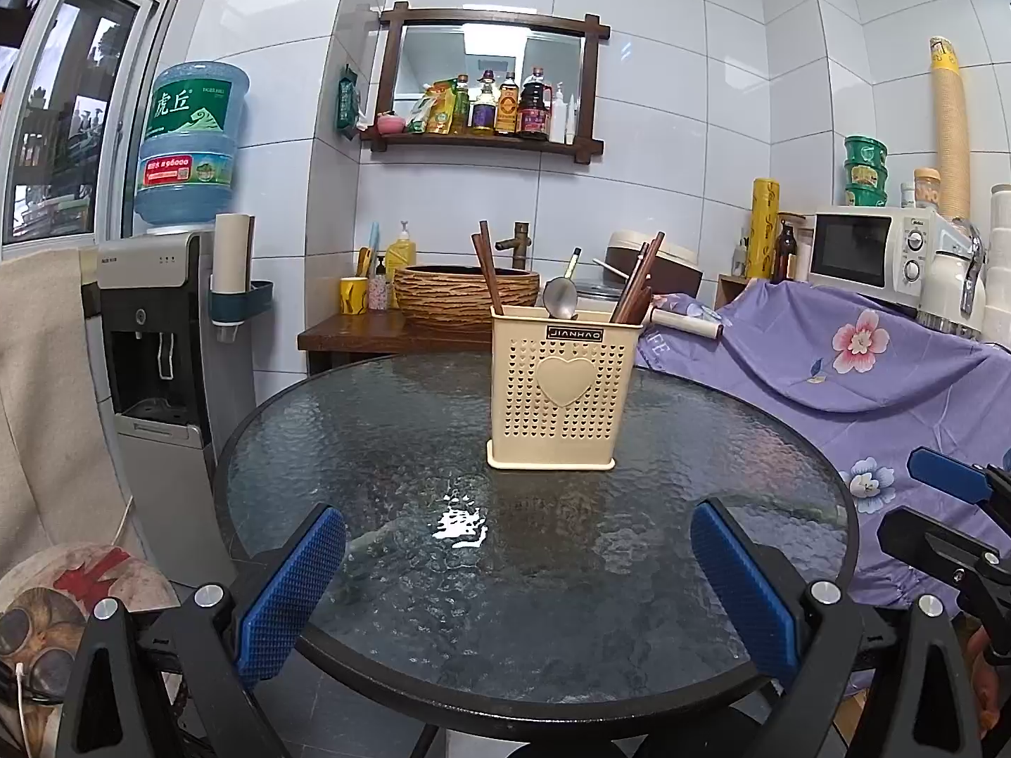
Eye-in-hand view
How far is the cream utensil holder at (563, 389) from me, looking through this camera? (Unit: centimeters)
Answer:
Depth: 41.1 cm.
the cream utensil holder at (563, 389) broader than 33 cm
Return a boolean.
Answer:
false
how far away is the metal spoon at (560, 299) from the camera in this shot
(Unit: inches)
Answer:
Around 16.2 in.
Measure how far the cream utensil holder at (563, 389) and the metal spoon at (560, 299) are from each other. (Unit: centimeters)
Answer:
Close to 8.6 cm.
